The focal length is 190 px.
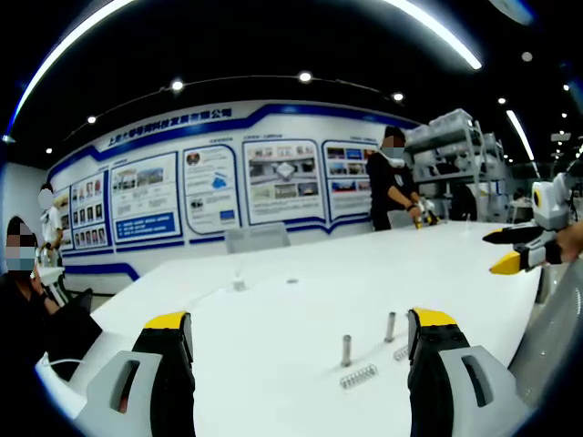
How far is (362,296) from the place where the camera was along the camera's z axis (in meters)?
0.448

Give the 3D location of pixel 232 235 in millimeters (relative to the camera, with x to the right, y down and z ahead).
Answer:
(-409, 78, 1171)

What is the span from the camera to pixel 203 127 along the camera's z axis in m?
2.048

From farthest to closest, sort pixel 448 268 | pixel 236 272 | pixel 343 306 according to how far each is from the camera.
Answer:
pixel 236 272 > pixel 448 268 > pixel 343 306

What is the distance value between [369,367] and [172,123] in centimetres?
290.7

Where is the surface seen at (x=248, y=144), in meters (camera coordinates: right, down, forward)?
(-0.615, -0.980, 2.210)

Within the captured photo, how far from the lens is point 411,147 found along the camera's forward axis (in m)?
2.514

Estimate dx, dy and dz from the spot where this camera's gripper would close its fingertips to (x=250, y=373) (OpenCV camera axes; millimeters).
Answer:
(-77, 173, 108)

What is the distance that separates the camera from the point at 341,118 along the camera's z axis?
8.227 feet

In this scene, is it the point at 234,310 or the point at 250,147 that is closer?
the point at 234,310

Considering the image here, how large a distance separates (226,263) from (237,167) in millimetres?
1596

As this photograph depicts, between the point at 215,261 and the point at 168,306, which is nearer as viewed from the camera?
the point at 168,306

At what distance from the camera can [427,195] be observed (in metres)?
2.828

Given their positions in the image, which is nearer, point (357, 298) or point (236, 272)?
point (357, 298)

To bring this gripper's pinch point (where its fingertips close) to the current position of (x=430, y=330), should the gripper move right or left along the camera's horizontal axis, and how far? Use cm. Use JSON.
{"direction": "right", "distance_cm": 5.8}

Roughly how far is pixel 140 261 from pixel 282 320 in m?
2.598

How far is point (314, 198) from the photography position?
2.458 m

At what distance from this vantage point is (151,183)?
6.258ft

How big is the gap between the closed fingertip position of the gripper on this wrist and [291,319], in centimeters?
31.1

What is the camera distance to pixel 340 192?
2.541 meters

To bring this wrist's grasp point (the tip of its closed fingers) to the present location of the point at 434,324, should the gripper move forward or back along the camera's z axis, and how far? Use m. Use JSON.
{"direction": "back", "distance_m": 0.048}

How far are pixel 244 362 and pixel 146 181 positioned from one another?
2.590 meters

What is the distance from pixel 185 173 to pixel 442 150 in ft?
14.452

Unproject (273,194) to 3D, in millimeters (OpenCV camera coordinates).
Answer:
(-291, -349, 2326)

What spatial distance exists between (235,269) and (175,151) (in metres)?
2.062

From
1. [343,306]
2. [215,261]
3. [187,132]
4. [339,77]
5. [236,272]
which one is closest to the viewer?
[343,306]

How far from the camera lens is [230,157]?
216.6cm
